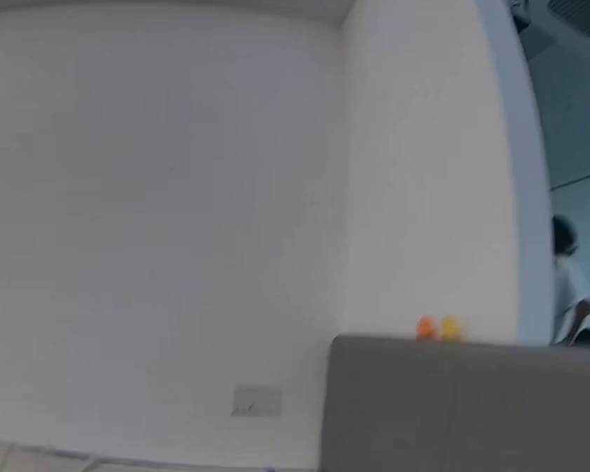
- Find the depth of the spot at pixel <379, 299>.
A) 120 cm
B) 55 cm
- A
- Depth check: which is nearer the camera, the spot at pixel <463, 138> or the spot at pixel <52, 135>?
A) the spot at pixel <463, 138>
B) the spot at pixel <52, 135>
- A
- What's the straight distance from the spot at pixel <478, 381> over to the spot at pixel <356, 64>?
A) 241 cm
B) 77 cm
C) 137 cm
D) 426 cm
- C
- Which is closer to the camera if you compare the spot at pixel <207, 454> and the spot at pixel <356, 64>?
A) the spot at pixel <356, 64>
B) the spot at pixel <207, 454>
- B
